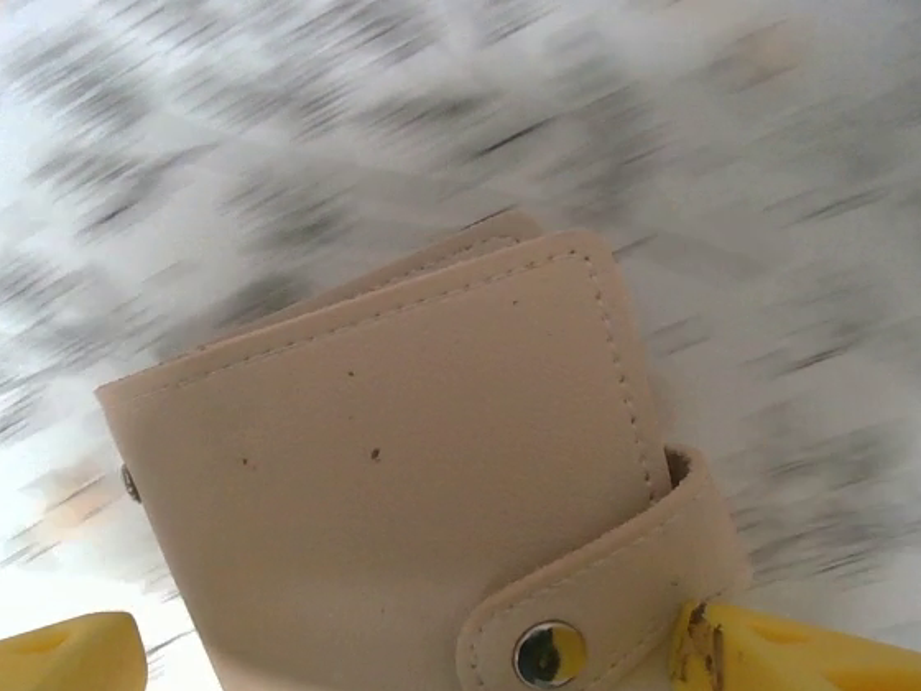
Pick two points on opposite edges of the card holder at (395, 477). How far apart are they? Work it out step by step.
Real span ~ 8.1 cm
Edges: (213, 665), (698, 456)
Span in the image = sqrt((698 - 213)**2 + (665 - 456)**2) = 528 px
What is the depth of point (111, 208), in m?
0.107
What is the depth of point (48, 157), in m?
0.107
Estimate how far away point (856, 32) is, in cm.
8.9
